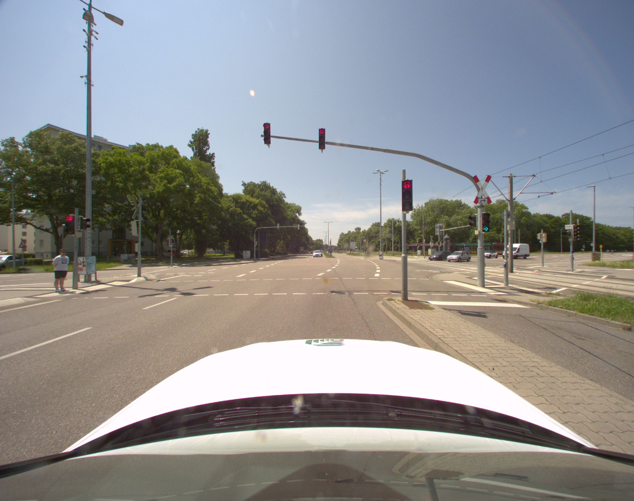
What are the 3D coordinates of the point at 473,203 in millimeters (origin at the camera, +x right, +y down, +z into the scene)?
(6566, -1952, 10233)

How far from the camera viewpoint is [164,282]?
39.5ft

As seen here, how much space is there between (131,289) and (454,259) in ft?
115

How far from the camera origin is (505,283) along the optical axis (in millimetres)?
10917

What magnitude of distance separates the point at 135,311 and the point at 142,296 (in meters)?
2.53

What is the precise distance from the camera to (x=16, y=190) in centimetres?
2824

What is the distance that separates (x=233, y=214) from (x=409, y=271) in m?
30.5

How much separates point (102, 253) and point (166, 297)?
179ft

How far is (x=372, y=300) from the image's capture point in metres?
7.04

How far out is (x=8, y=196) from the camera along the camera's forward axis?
89.6ft

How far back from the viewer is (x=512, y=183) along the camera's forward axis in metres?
17.5

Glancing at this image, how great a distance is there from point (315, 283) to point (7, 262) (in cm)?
3108

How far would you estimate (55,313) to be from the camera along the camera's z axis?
623 centimetres

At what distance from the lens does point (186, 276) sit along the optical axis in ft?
48.3

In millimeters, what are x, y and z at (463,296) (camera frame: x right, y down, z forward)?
(4791, 1565, 7999)

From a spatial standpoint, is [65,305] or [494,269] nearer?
[65,305]

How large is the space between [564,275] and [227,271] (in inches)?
915

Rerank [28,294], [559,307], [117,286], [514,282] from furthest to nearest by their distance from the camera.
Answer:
[514,282], [117,286], [28,294], [559,307]

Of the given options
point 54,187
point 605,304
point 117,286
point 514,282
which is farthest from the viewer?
point 54,187

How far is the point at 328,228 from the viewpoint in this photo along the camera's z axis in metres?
61.5

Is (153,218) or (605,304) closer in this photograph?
(605,304)

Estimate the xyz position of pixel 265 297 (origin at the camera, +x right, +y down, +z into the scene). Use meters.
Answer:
(-1.81, 1.54, 7.73)

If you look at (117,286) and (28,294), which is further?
(117,286)
